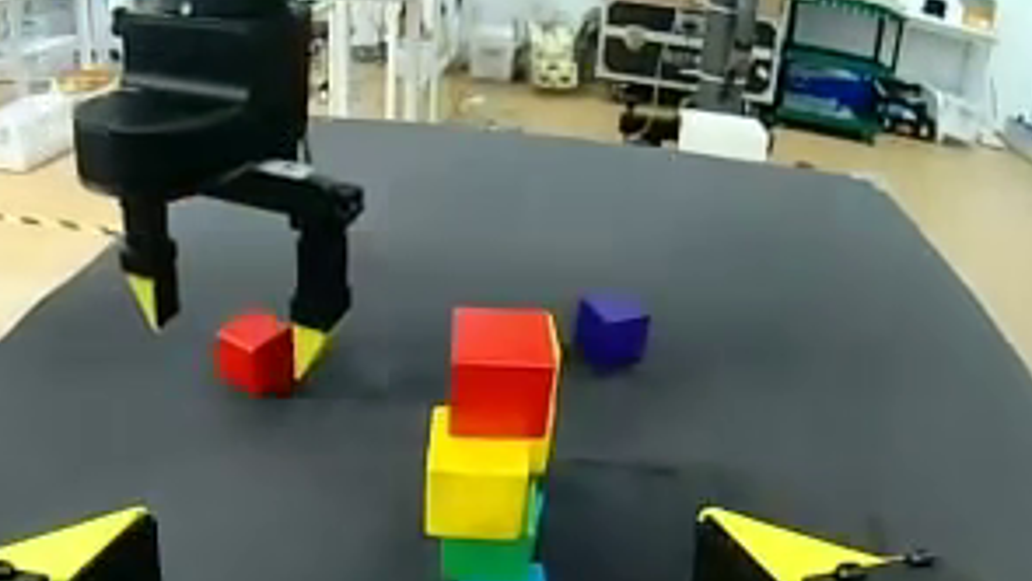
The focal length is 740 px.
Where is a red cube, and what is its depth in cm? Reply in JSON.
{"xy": [505, 348], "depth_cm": 21.7}
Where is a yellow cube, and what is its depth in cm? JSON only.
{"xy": [474, 477], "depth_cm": 21.1}
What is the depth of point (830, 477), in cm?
32.6
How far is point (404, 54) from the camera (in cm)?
305.2
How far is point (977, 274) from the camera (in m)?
2.29
